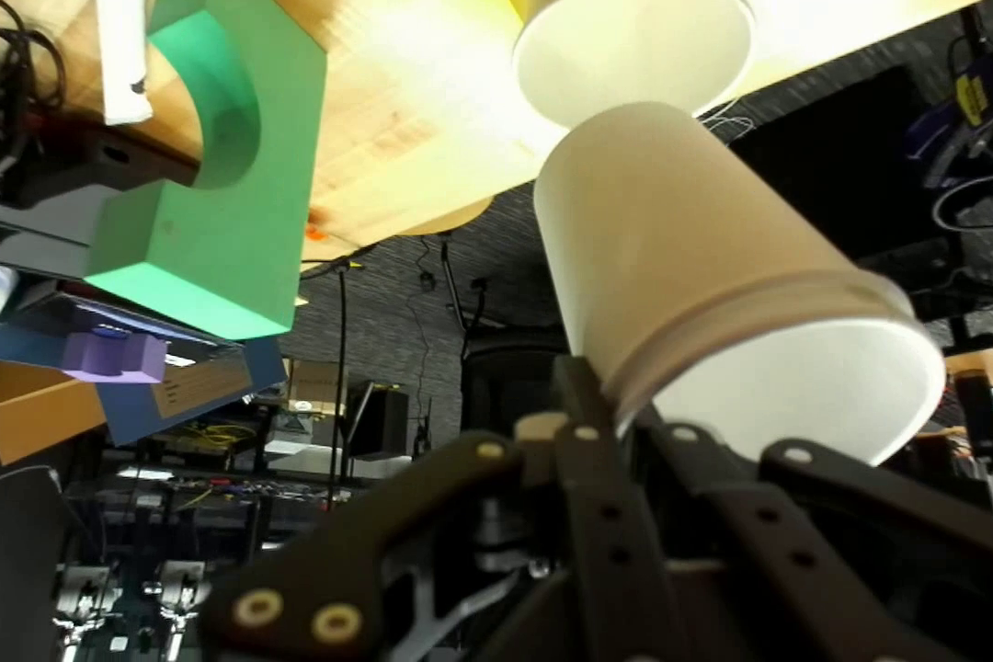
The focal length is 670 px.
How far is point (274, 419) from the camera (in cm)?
488.5
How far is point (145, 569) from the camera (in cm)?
457.0
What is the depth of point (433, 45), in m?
0.338
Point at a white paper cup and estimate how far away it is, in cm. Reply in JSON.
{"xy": [735, 327], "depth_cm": 12.8}
